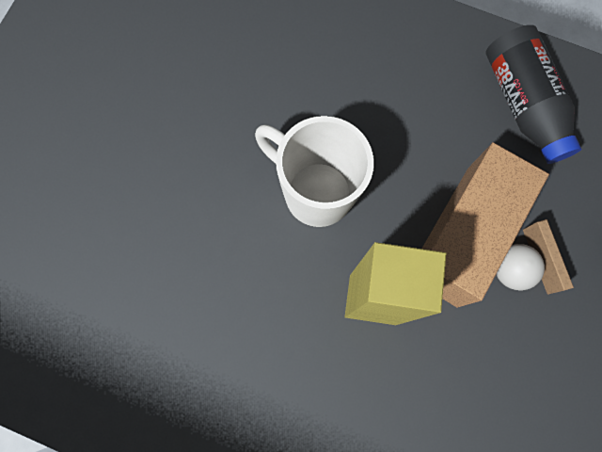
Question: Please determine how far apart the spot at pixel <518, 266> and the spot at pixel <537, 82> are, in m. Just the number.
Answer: 0.165

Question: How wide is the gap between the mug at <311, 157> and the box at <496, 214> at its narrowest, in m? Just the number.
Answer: 0.069

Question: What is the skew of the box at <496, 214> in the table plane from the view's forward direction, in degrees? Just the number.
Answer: 27

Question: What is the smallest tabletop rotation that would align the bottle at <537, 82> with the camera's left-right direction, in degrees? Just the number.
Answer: 72

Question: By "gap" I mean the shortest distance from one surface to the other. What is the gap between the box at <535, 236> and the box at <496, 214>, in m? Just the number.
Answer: 0.018

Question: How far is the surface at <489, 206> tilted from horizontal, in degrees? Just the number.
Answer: 0

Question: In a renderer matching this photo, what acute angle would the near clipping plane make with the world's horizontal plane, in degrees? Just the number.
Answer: 13

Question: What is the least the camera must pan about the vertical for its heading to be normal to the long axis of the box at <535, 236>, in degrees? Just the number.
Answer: 74

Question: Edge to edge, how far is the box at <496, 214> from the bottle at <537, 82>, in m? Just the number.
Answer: 0.034

